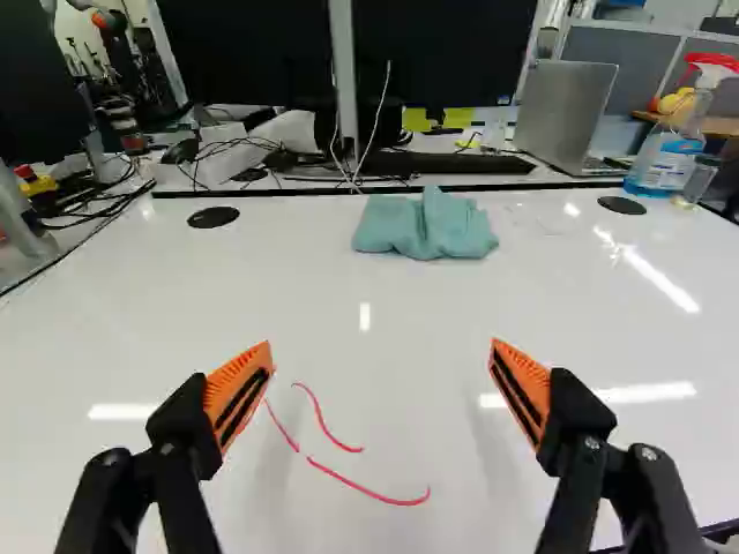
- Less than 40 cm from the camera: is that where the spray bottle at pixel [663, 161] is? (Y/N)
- N.
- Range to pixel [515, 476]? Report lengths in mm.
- 197 mm.
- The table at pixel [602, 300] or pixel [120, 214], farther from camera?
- Pixel [120, 214].
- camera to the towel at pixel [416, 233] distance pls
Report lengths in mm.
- 431 mm.
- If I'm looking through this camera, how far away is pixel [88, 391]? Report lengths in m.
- 0.230 m.
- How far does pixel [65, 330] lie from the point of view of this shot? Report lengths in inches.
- 10.8 in.
